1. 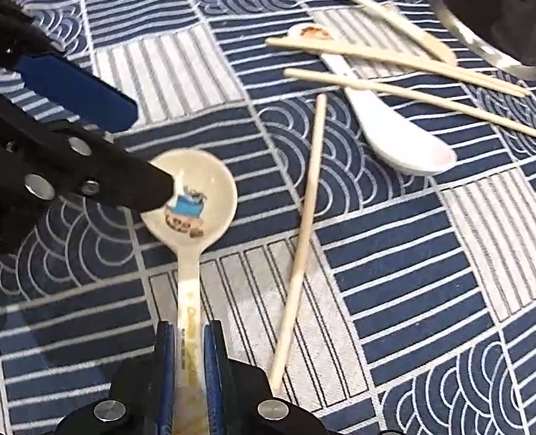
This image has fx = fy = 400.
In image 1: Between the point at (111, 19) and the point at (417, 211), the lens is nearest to the point at (417, 211).
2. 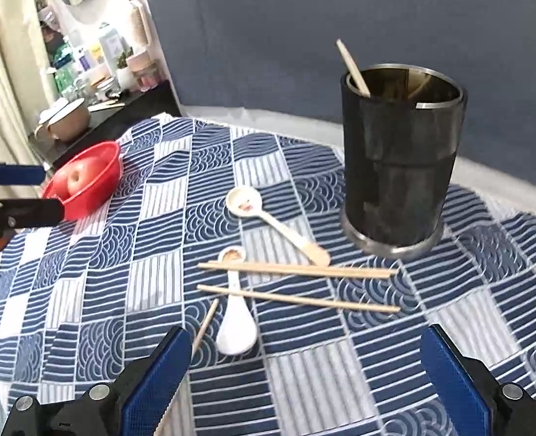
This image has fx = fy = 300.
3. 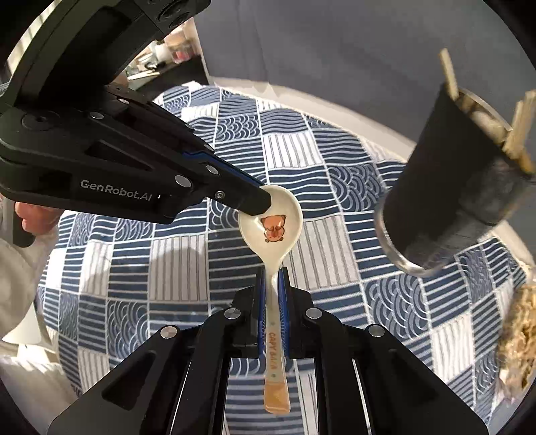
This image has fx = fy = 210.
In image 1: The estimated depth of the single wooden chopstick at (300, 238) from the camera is 7 inches.
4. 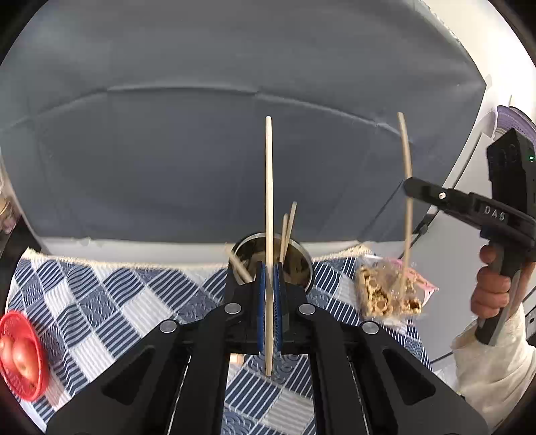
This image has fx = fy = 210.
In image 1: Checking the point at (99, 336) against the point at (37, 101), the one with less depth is the point at (99, 336).
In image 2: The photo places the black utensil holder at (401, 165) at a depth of 8 inches.
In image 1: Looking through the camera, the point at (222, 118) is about 8 inches away.
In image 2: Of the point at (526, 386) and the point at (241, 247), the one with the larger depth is the point at (241, 247).
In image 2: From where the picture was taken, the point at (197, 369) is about 9 inches away.
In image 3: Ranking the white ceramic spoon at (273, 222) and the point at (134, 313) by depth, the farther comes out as the point at (134, 313).
